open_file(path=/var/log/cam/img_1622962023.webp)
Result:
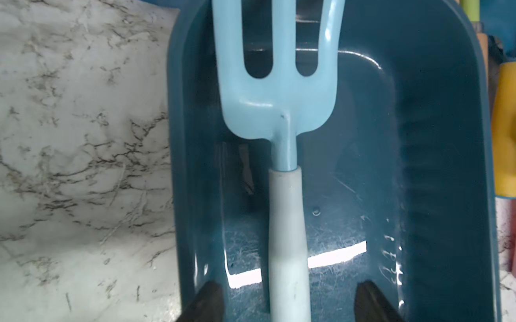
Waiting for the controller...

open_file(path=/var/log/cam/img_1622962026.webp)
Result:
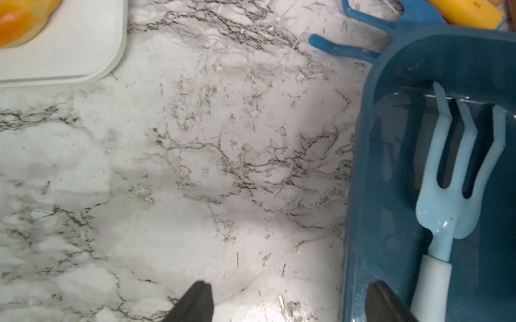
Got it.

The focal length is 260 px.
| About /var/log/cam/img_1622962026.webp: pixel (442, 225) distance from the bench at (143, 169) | 8.6 inches |
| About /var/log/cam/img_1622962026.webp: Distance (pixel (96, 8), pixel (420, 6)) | 10.5 inches |
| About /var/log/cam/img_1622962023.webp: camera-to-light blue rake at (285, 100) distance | 4.7 inches |
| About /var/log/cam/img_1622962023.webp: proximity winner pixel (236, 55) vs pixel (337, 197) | pixel (236, 55) |
